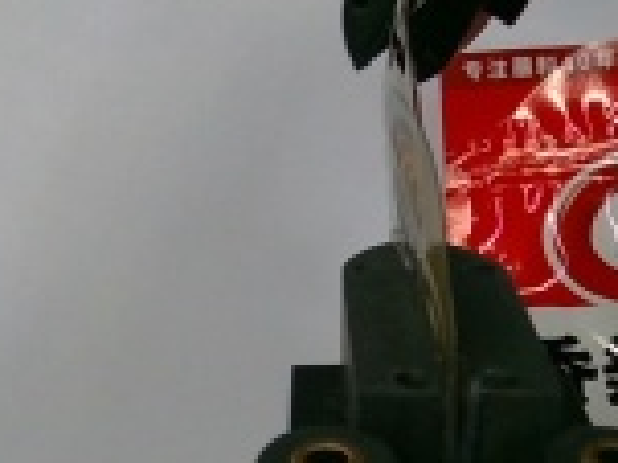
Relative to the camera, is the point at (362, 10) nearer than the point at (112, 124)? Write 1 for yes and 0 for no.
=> 1
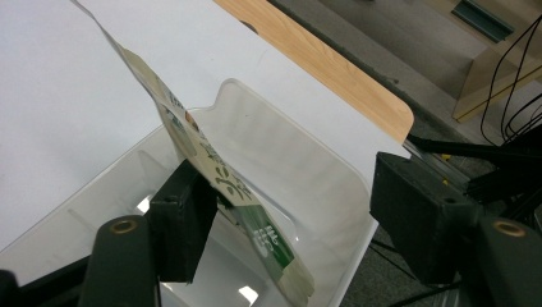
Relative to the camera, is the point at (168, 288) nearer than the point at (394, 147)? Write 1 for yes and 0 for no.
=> 1
